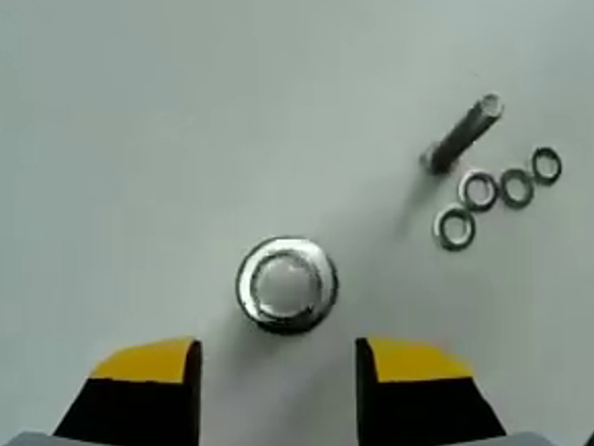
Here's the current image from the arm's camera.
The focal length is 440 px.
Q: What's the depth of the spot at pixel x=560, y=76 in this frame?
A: 19.4 centimetres
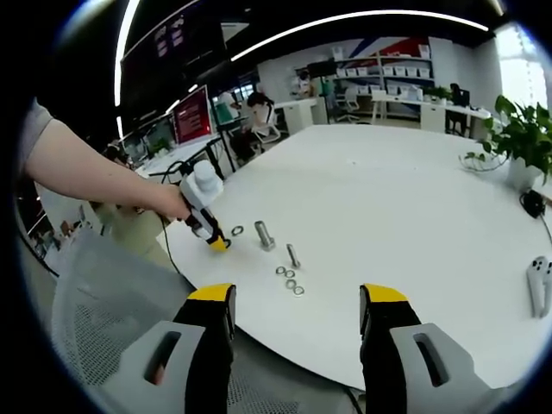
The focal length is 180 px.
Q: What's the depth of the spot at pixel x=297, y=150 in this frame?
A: 84.0 centimetres
